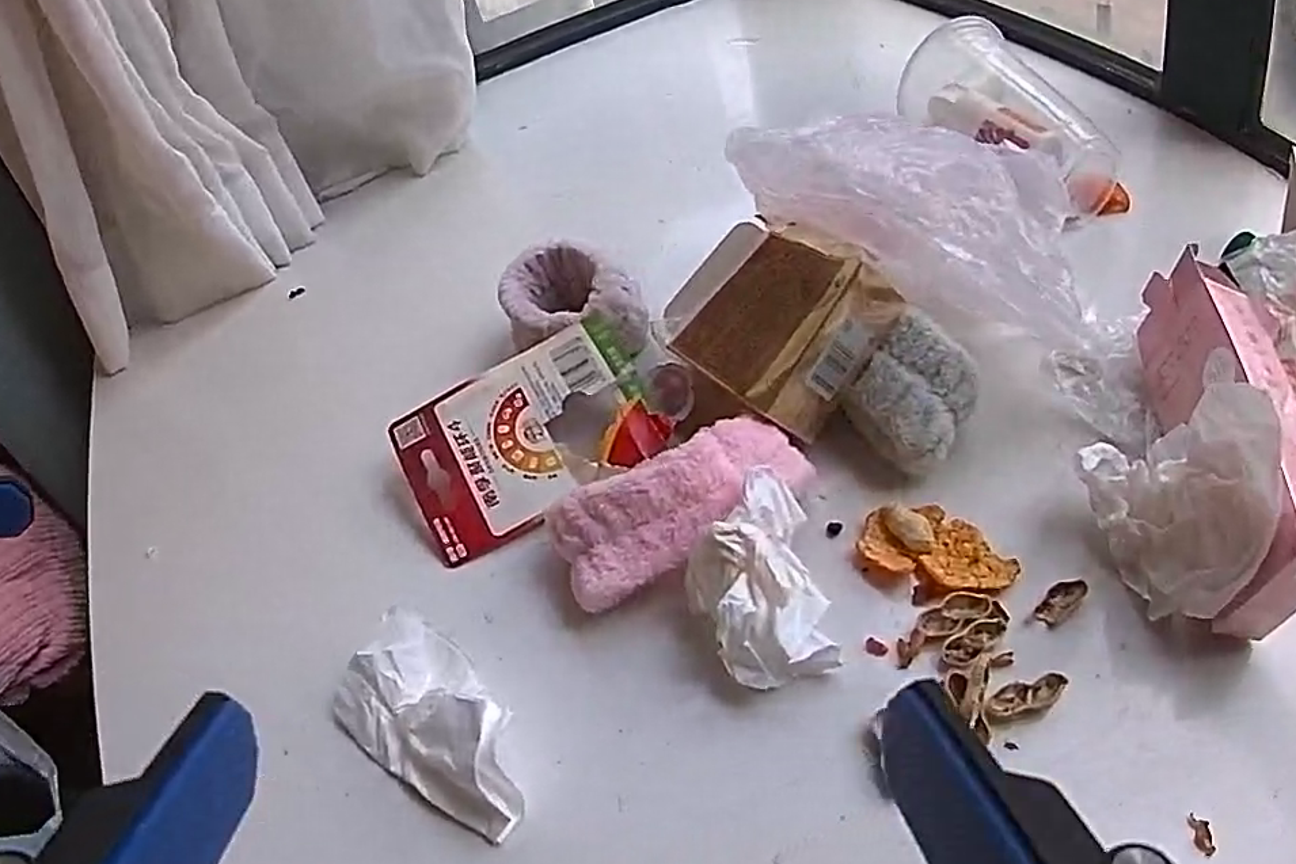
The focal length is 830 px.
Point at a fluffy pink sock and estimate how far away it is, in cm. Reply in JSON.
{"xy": [630, 529], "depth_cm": 31.2}
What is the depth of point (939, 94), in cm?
43.0
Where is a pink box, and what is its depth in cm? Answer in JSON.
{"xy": [1203, 332], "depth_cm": 26.4}
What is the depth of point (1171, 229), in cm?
38.0
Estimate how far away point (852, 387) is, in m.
0.335
